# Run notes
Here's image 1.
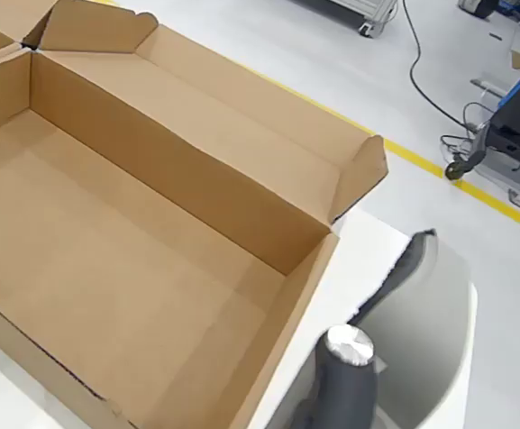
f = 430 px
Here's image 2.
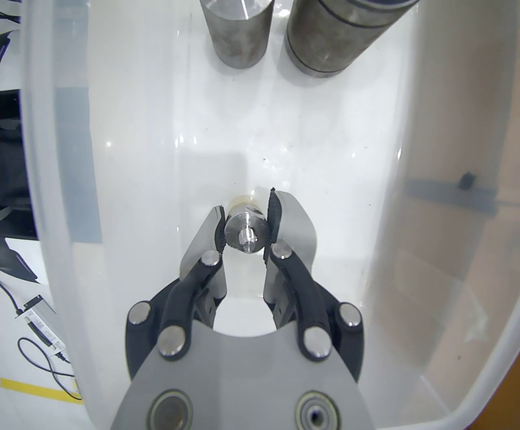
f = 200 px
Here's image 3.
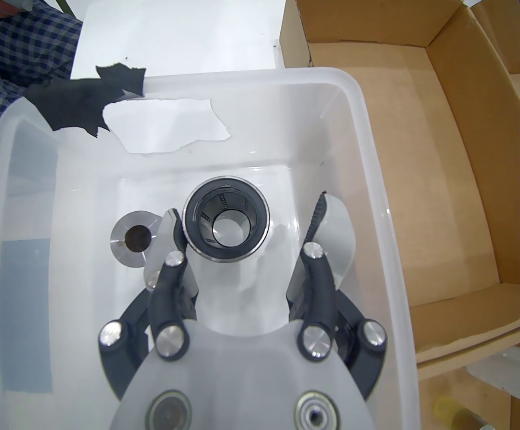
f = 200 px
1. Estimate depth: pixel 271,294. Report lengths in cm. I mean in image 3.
17 cm
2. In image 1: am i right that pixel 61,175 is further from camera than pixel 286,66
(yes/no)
no
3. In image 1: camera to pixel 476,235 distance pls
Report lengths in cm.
179 cm
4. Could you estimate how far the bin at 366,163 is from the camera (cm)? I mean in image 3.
10 cm
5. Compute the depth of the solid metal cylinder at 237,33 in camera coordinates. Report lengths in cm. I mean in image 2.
9 cm
